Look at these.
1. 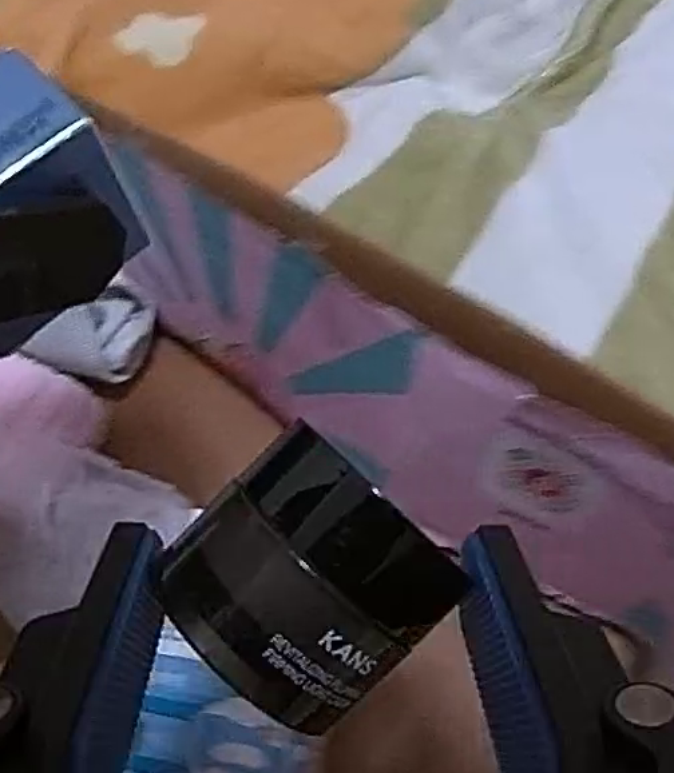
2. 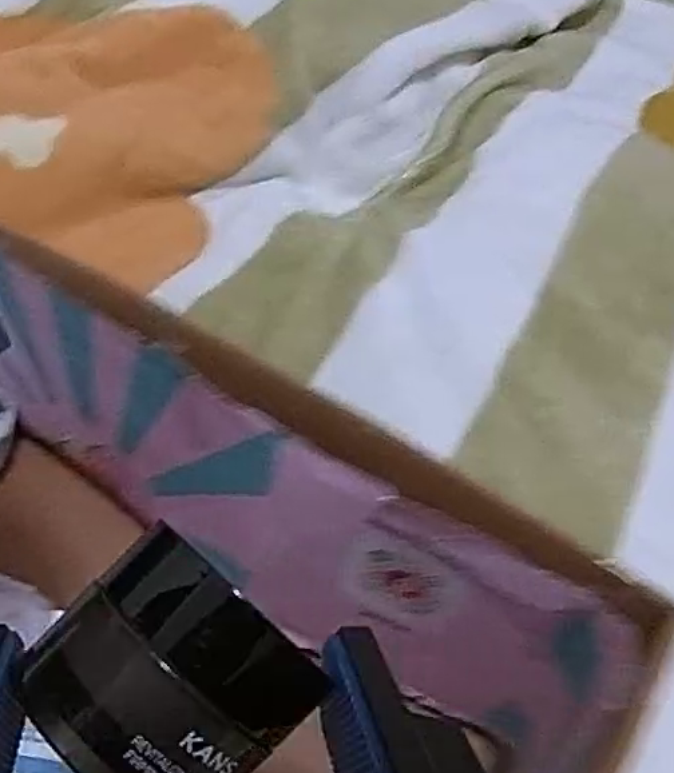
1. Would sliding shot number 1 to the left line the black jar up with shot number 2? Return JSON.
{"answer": "yes"}
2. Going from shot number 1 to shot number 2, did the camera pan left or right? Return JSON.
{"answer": "right"}
